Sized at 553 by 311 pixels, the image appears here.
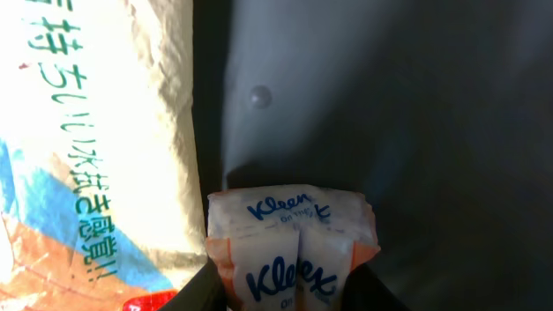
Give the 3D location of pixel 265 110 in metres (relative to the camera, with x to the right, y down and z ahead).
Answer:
(-0.003, -0.013, 0.083)

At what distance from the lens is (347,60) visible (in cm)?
8.1

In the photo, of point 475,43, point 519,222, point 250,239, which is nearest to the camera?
point 250,239

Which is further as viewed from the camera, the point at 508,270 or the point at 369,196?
the point at 508,270

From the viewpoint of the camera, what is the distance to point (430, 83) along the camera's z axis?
0.09 meters

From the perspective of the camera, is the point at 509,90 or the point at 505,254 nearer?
the point at 509,90

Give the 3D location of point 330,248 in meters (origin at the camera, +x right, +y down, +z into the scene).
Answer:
(0.012, 0.021, 0.065)

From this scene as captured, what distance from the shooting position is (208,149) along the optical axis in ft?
0.28

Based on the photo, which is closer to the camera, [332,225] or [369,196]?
[332,225]

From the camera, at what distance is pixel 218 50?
0.251 feet

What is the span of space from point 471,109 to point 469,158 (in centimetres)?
1.7

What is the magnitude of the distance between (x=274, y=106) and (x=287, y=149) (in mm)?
14

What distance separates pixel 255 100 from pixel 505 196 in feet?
0.33

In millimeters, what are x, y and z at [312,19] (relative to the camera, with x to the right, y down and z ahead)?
(10, -37, 77)

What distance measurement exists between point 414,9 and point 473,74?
28 millimetres

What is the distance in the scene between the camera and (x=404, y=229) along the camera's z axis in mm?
105

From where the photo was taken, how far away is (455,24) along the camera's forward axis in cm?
8.2

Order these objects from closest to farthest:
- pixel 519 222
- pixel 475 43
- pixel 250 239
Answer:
pixel 250 239 < pixel 475 43 < pixel 519 222

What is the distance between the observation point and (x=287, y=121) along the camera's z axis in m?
0.09

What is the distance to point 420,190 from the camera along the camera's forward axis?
3.92 inches

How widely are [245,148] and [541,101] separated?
3.87 inches

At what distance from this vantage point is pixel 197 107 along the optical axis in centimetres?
8.0
